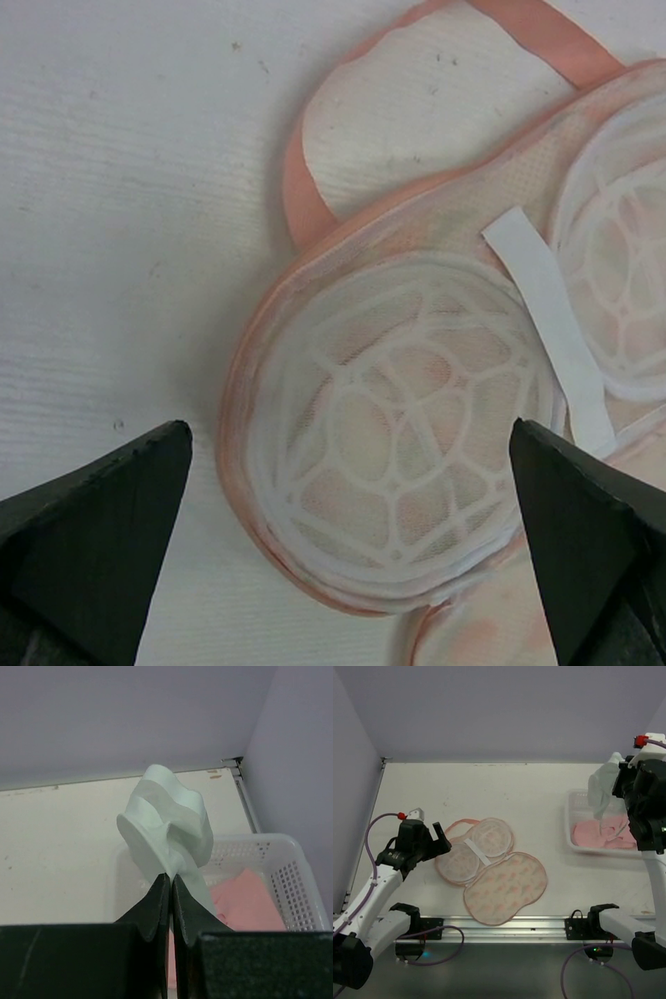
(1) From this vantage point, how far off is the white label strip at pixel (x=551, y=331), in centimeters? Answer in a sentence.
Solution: The white label strip at pixel (x=551, y=331) has a depth from the camera of 25.0 cm.
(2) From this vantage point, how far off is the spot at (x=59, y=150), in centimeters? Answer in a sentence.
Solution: The spot at (x=59, y=150) has a depth from the camera of 20.8 cm.
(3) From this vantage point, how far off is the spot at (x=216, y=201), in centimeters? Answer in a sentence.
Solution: The spot at (x=216, y=201) has a depth from the camera of 22.3 cm.
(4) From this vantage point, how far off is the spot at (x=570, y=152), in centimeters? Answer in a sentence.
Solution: The spot at (x=570, y=152) has a depth from the camera of 24.8 cm.
